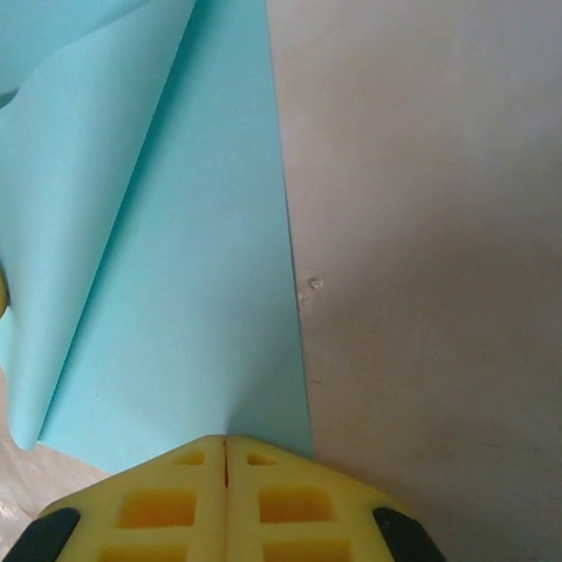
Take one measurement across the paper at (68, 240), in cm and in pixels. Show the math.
True size ≈ 10.4 cm
Edges: (48, 39), (92, 463)
Size in the image = √((92 − 48)² + (463 − 39)²) = 426 px
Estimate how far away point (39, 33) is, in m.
0.09
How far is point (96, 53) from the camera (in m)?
0.07
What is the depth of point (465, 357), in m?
0.06
